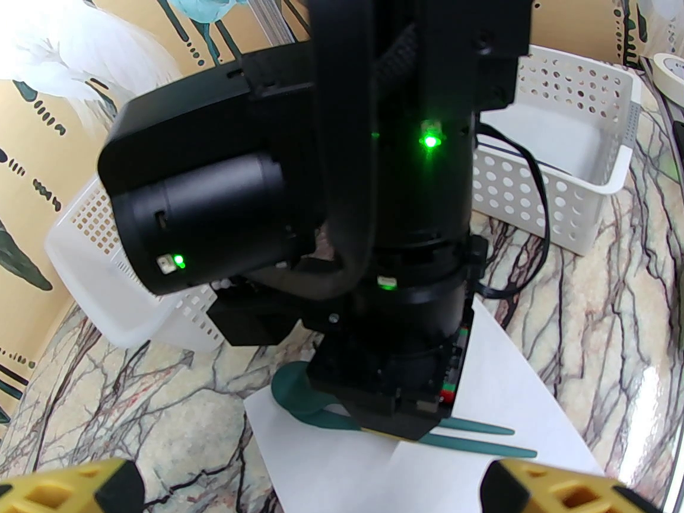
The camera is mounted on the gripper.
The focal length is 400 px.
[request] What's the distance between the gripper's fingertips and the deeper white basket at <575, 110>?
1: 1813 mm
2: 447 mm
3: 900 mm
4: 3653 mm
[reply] 2
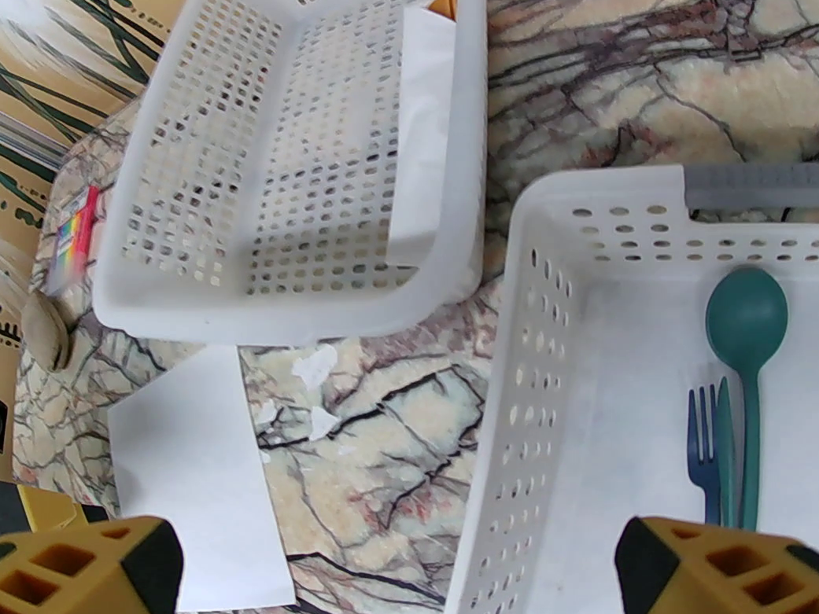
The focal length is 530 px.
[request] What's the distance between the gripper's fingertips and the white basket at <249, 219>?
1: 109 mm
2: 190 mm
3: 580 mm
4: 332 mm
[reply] 4
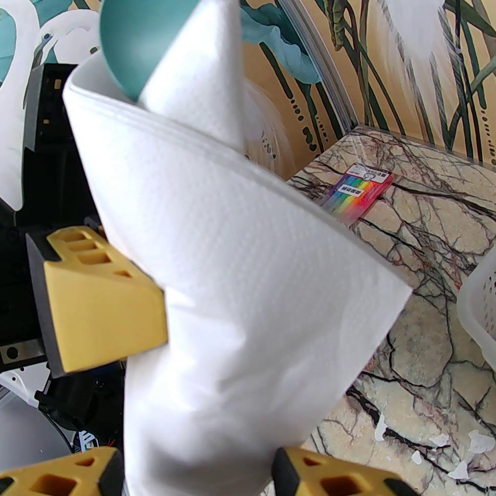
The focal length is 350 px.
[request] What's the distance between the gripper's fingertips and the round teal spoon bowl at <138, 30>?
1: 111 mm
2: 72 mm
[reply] 1
